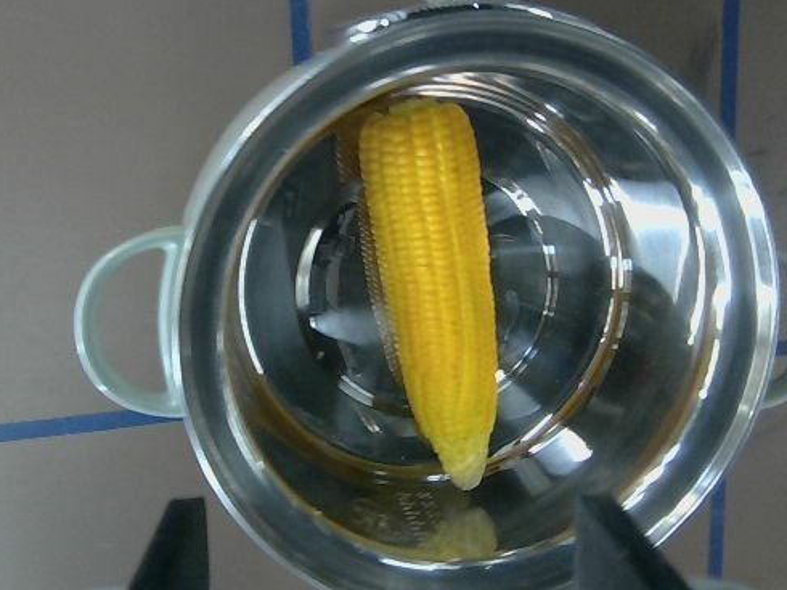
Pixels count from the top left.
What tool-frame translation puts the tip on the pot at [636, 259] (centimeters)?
13.2 to the right, then 3.7 up, then 19.2 forward
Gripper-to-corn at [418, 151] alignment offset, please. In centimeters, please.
2.5 to the right, then 8.6 up
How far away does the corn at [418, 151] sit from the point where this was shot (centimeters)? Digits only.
30.8
